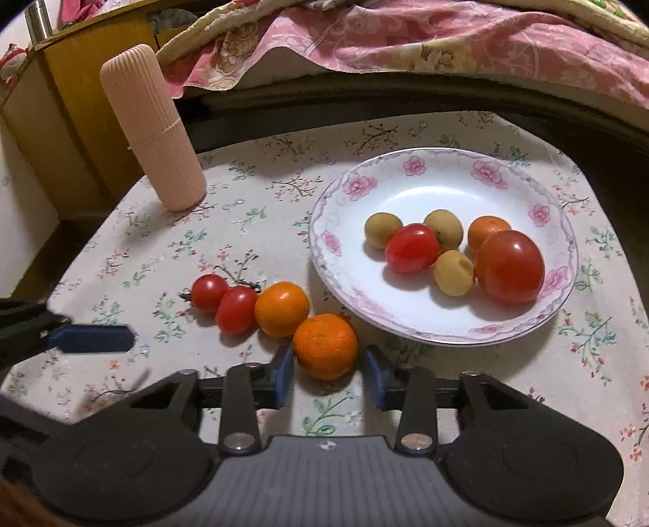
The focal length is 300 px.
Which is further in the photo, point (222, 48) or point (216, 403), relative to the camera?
point (222, 48)

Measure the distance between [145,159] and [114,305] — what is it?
0.493ft

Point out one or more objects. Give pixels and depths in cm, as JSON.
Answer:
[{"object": "orange fruit", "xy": [281, 303], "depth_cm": 17.8}, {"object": "tangerine", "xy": [325, 346], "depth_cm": 15.4}, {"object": "large tomato", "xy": [510, 267], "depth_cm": 14.2}, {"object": "smaller tomato", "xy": [412, 247], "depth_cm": 17.9}, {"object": "plate", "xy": [429, 336], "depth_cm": 13.7}]

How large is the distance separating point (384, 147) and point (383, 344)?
23.2cm

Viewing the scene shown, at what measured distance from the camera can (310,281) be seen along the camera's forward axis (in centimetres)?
21.7

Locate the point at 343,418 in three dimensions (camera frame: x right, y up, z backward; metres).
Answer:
(0.009, -0.076, -0.154)

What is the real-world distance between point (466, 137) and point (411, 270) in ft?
0.65

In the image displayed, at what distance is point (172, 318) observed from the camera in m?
0.22

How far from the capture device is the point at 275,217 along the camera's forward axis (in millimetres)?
272

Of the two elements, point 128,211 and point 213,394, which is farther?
point 128,211

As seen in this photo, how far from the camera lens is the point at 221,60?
282mm

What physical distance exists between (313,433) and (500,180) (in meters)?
0.23

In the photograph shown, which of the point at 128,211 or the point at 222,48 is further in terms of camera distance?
the point at 128,211

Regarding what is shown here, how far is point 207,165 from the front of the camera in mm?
361

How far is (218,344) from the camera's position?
0.649 ft

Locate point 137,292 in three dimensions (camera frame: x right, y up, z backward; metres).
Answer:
(-0.177, -0.011, -0.243)

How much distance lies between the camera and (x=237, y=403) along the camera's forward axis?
0.07 m

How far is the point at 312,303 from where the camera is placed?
20.5cm
